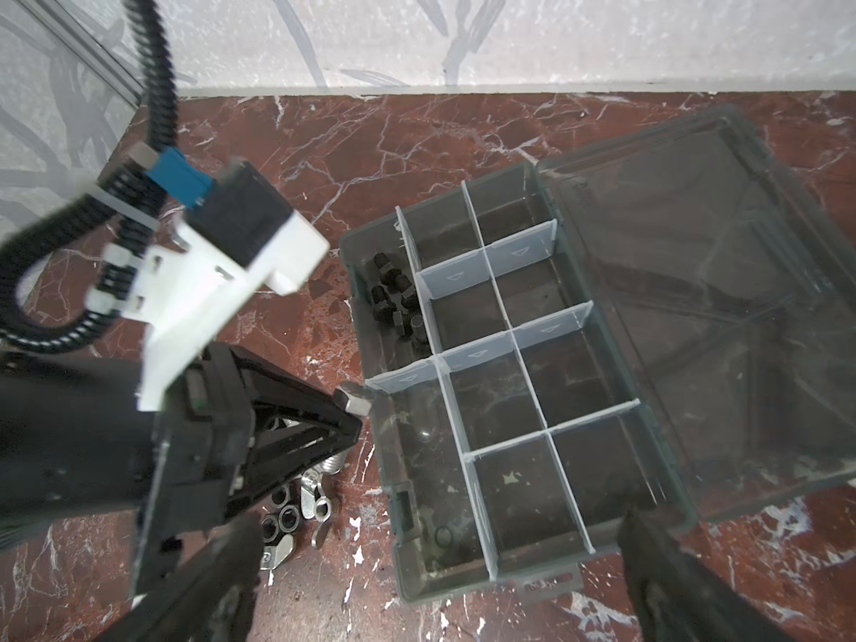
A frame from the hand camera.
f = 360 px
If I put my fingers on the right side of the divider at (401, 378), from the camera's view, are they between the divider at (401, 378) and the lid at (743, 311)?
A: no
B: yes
B: yes
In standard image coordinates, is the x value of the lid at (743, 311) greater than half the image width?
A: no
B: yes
B: yes
